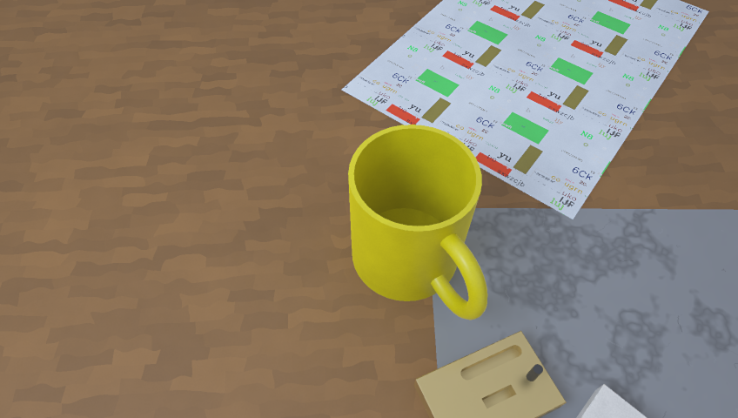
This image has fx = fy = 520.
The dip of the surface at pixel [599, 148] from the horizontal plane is 0°.
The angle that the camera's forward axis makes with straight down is 34°.
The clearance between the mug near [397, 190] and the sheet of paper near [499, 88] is 6 cm.
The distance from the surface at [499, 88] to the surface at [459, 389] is 26 cm.
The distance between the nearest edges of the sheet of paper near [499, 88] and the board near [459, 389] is 10 cm.
